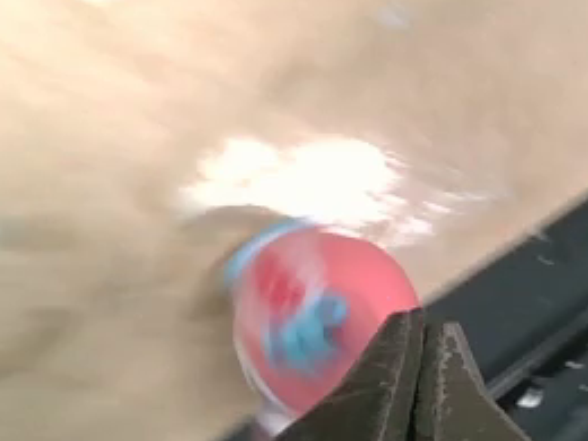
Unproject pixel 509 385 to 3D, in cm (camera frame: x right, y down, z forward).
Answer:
(6.1, 4.7, 24.7)

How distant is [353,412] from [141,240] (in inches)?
4.57

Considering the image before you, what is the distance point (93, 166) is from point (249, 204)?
3.6 cm

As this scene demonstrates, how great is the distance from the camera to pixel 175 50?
0.208 metres

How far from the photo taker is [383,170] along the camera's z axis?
0.226 m

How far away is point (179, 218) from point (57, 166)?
0.028m

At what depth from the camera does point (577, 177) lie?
24.3cm

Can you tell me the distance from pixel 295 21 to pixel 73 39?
50 millimetres

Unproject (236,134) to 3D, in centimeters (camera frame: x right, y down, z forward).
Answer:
(-1.3, -2.0, 21.4)

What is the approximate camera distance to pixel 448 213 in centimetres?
23.2

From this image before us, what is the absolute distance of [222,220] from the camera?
0.215 m

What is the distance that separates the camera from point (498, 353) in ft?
0.809

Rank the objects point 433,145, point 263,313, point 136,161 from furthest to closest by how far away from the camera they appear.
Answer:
point 433,145, point 136,161, point 263,313

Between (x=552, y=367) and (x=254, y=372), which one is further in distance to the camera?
(x=552, y=367)

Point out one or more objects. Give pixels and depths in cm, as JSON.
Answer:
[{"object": "round pink-red toy", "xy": [301, 324], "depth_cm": 17.8}]

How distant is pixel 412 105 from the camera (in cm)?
22.6

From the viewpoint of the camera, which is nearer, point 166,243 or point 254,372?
point 254,372

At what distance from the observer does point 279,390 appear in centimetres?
18.2
